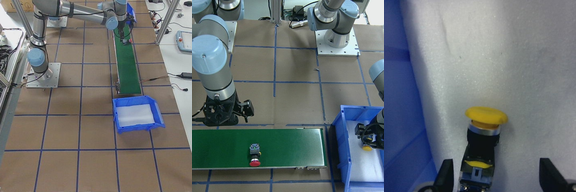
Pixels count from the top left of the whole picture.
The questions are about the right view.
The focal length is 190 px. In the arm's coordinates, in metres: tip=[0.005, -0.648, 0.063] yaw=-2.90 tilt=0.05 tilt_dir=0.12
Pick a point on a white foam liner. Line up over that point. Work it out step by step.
White foam liner: pixel (533, 82)
Spot straight below the gripper: (495, 165)
Offset right in the image ≈ 0.038 m
Offset up in the image ≈ 0.070 m
Image right, in the arm's axes = (cos(yaw), sin(yaw)) = (cos(-2.90), sin(-2.90)) = (-0.971, -0.239)
Image up, in the arm's axes = (-sin(yaw), cos(yaw)) = (0.239, -0.971)
Move = offset right × image right + offset up × image up = 0.038 × (-0.971, -0.239) + 0.070 × (0.239, -0.971) = (-0.020, -0.077) m
New position = tip + move = (0.005, -0.648) + (-0.020, -0.077) = (-0.015, -0.725) m
Length of the move = √((-0.020)² + (-0.077)²) = 0.080 m
Lined up to begin with (within 0.02 m)? 0.080 ≥ 0.02, so no
